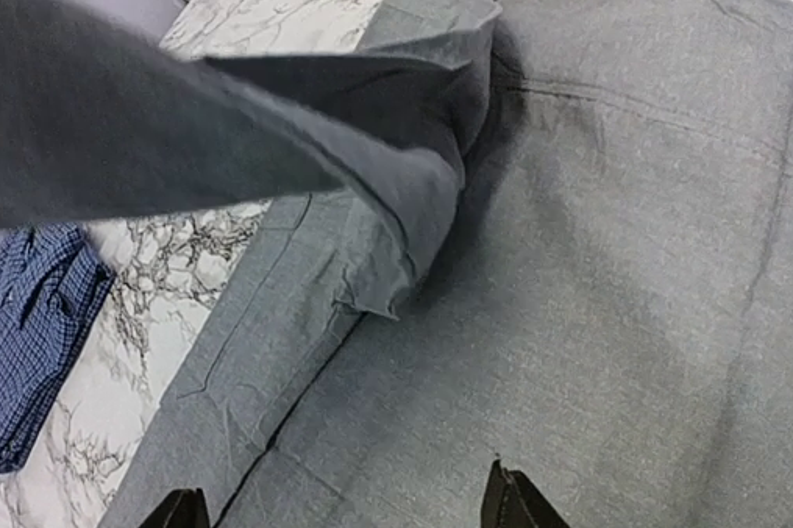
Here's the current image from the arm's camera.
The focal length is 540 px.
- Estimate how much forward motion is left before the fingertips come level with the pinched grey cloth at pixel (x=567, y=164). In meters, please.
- Approximately 0.147 meters
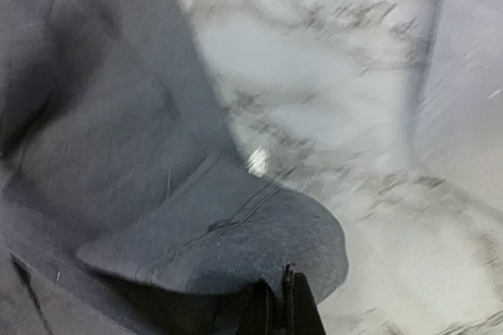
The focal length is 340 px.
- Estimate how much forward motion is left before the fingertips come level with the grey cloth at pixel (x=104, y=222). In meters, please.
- Approximately 0.070 meters
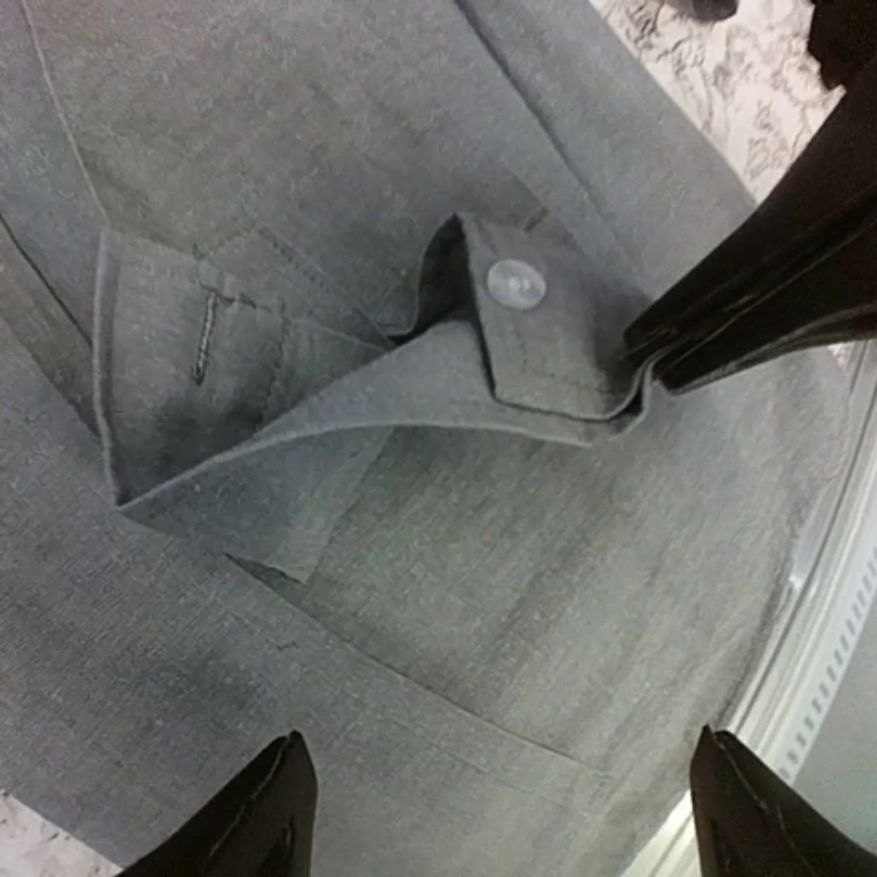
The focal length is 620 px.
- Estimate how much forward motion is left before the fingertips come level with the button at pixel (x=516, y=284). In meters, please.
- Approximately 0.056 meters
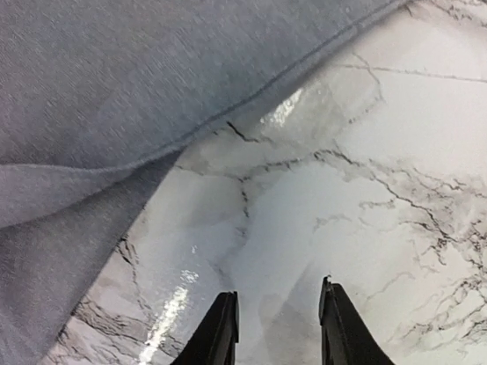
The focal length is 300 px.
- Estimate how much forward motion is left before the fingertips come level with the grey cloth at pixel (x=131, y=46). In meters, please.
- Approximately 0.055 meters
